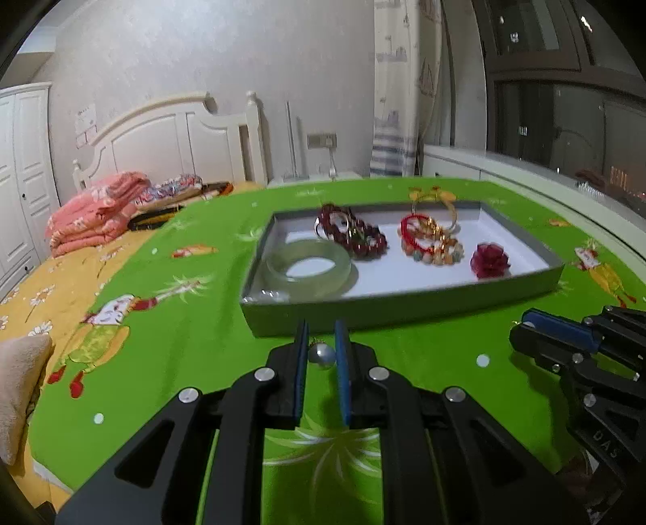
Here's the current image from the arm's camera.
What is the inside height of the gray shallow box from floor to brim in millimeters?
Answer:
29 mm
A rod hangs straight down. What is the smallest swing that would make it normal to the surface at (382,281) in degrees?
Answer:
0°
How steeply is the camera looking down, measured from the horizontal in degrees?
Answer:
31°
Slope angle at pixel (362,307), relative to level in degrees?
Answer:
89°
